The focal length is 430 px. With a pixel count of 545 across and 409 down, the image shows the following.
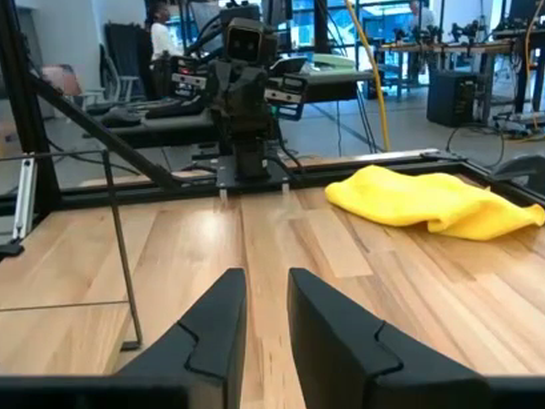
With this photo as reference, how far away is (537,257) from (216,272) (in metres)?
0.363

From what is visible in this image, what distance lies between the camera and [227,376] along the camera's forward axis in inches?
2.35

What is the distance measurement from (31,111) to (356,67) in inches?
34.91

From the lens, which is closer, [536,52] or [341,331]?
[341,331]

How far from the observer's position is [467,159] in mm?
831

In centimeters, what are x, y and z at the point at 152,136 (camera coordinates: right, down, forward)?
(-33.5, -18.8, 118.2)

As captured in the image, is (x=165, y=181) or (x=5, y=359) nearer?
(x=5, y=359)

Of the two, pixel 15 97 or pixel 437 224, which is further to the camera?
pixel 15 97

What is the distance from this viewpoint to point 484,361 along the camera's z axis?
360mm

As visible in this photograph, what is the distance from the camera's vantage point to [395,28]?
15.716 ft

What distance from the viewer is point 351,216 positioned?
25.15 inches

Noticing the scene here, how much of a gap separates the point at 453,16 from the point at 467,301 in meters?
4.991

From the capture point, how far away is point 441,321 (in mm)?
408

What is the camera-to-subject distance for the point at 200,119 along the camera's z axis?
122.9cm

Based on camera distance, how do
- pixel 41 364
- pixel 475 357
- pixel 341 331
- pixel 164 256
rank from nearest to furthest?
pixel 341 331
pixel 41 364
pixel 475 357
pixel 164 256

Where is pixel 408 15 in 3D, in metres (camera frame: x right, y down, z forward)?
(1.422, -1.999, 4.732)

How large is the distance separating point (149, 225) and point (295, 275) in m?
0.566

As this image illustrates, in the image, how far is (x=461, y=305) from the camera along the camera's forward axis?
431 millimetres

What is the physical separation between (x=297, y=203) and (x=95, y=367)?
454mm

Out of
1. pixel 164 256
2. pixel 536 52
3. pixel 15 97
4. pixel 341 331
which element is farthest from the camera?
pixel 536 52

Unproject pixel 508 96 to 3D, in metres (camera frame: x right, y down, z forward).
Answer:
(2.441, -1.123, 4.740)

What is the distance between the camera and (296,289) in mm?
95

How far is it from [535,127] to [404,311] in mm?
4694
